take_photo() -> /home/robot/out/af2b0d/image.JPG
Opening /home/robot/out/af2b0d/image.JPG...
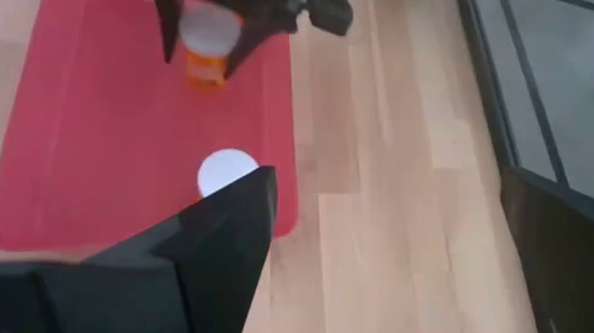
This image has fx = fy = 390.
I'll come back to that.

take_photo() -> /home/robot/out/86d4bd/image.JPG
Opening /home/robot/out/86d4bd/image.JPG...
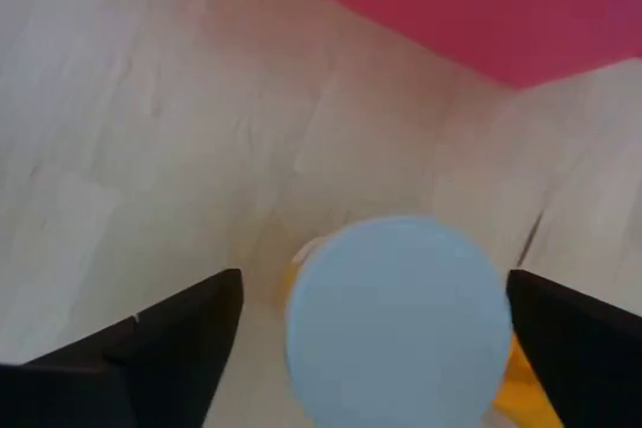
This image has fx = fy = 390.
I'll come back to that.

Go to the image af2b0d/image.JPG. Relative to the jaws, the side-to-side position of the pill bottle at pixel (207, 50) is 114 millimeters to the left.
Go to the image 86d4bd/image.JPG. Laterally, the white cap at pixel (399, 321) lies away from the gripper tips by 3 millimeters to the right.
